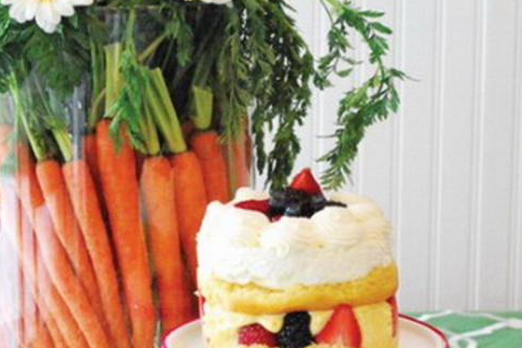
Q: distance from the carrot at pixel (129,251) to the strawberry at pixel (341,329)? Round it.
A: 17 cm.
Q: How far off is the clear glass cylinder vase at pixel (84,214) from the cake at pixel (296,281)? Round it.
A: 17 cm.
Q: The spot at (276,33) is how far from the spot at (19,311)? Round it.
A: 25 cm.
Q: What depth does the camera see the strawberry at pixel (341,329) at? Round it.
A: 123 cm.
Q: How far does the cake at pixel (296,281) lie from the point of view of this shot? Round it.
A: 122 cm.
Q: For this image, determine the depth of the clear glass cylinder vase at pixel (84,214). Round it.
A: 133 cm.
